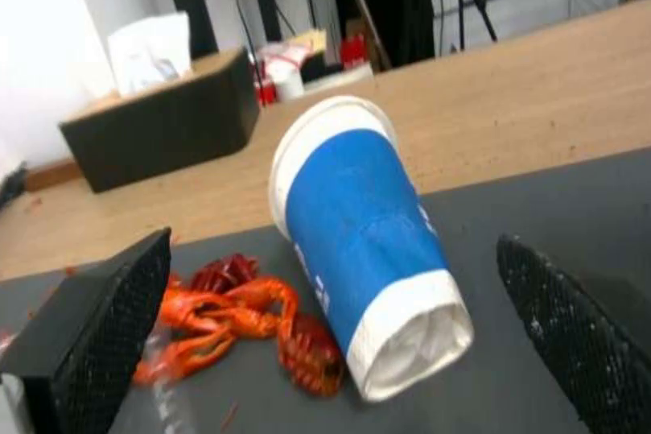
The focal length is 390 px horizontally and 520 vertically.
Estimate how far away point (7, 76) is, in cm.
57.5
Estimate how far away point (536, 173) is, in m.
0.289
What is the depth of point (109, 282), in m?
0.090
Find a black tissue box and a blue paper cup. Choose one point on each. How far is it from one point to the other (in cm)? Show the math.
Black tissue box: pixel (161, 121), depth ~ 46.8 cm
Blue paper cup: pixel (367, 248), depth ~ 19.2 cm
Difference across the image ~ 22.3 cm
Depth difference = 46.8 - 19.2 = 27.6 cm
Straight-line distance = sqrt(difference across the image**2 + depth difference**2) = sqrt(22.3**2 + 27.6**2) = 35.5 cm
